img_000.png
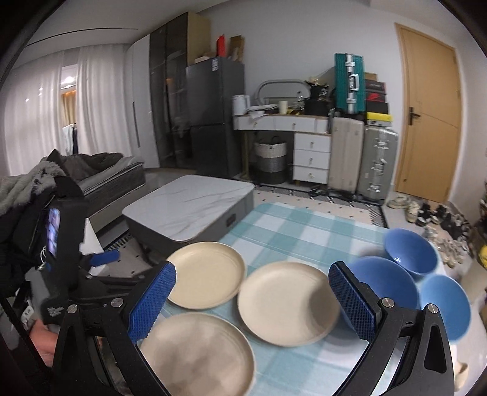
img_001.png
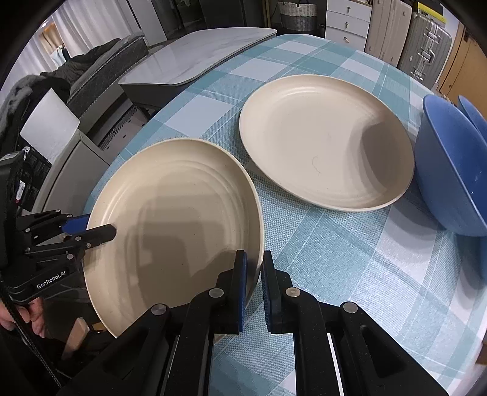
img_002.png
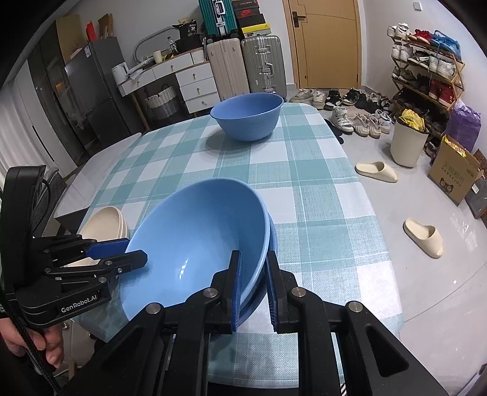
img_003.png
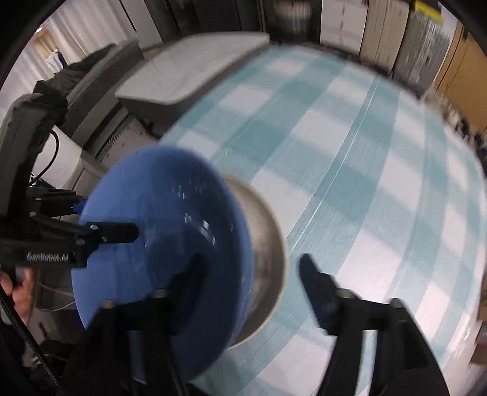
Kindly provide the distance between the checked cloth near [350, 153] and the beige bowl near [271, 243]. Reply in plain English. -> The distance from the checked cloth near [350, 153] to the beige bowl near [271, 243] is 0.19 metres.
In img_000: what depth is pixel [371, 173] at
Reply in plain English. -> Pixel [371, 173] is at a depth of 1.44 metres.
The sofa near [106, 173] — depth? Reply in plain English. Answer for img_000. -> The sofa near [106, 173] appears at a camera distance of 1.18 metres.
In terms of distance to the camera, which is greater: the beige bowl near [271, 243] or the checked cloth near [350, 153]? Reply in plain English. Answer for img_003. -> Of the beige bowl near [271, 243] and the checked cloth near [350, 153], the more distant from the viewpoint is the checked cloth.
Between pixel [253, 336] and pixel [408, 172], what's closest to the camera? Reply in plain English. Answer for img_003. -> Between pixel [253, 336] and pixel [408, 172], the lens is nearest to pixel [253, 336].
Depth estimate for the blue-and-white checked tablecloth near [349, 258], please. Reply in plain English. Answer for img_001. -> The blue-and-white checked tablecloth near [349, 258] lies at roughly 0.14 metres from the camera.
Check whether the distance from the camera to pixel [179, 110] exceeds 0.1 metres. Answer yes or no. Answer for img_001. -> Yes
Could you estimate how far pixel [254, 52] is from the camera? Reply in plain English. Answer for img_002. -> The distance from the camera to pixel [254, 52] comes out to 1.19 metres.
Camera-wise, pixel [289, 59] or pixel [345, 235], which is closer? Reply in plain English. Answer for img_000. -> Looking at pixel [289, 59] and pixel [345, 235], what sits nearer the lens is pixel [345, 235].
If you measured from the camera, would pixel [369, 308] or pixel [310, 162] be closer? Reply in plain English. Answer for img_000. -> Depth-wise, of pixel [369, 308] and pixel [310, 162], the nearer is pixel [369, 308].
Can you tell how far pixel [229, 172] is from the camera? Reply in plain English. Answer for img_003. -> The picture puts pixel [229, 172] at a depth of 0.26 metres.
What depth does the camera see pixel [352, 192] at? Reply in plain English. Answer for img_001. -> From the lens, pixel [352, 192] is about 0.16 metres away.
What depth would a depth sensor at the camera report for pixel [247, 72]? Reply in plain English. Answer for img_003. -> The picture puts pixel [247, 72] at a depth of 0.34 metres.
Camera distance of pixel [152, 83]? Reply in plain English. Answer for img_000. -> The range from the camera to pixel [152, 83] is 1.95 metres.
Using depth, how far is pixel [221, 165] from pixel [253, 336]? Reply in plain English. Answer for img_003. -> Pixel [253, 336] lies at a distance from pixel [221, 165] of about 0.24 metres.
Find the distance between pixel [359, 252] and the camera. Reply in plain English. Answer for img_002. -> Pixel [359, 252] has a depth from the camera of 0.22 metres.
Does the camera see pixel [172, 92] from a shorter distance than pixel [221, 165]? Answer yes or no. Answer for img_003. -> No
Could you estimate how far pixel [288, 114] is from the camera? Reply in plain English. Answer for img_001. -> Looking through the camera, pixel [288, 114] is about 0.20 metres away.
